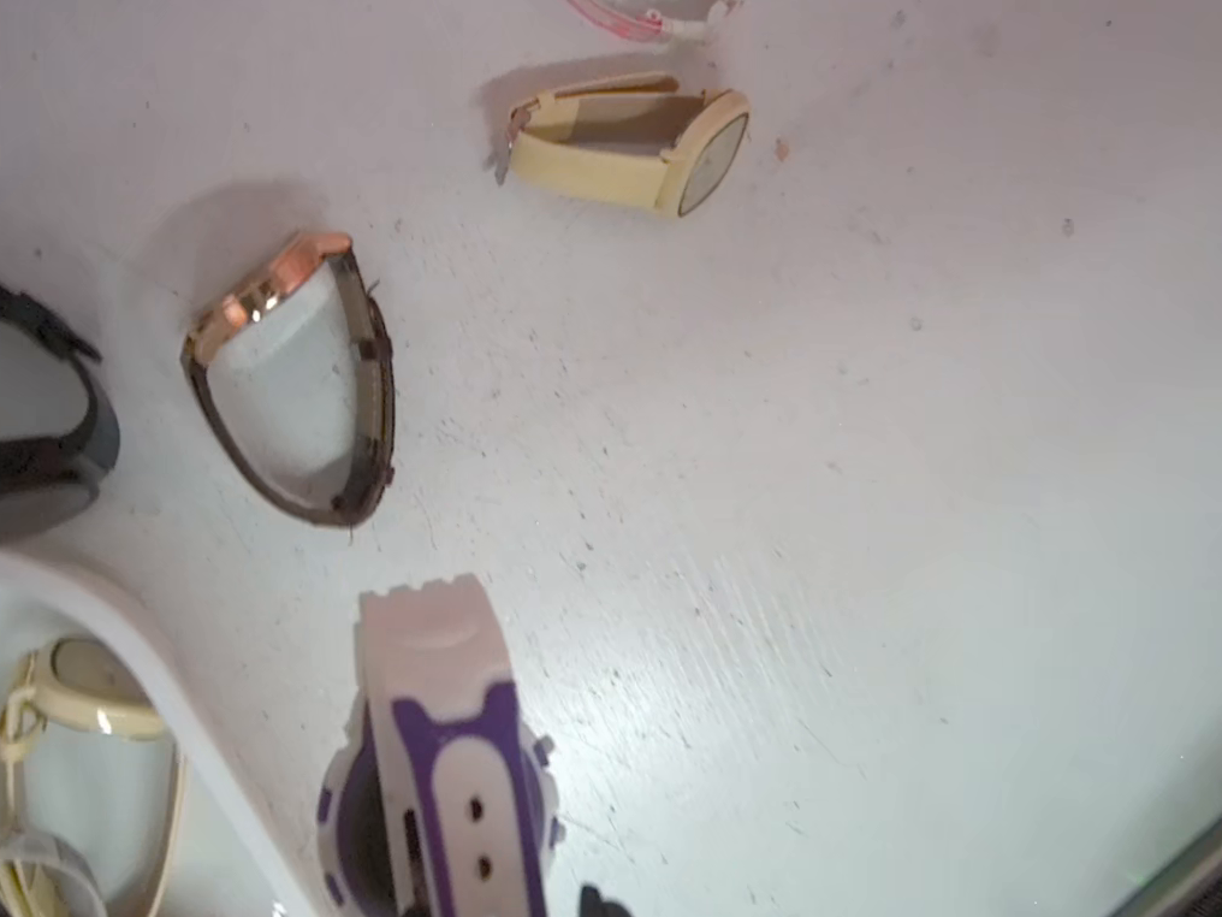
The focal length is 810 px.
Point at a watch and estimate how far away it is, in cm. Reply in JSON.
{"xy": [626, 138], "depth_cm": 24.2}
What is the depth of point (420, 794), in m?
0.085
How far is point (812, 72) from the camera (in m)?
0.267
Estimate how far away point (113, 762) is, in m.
0.221
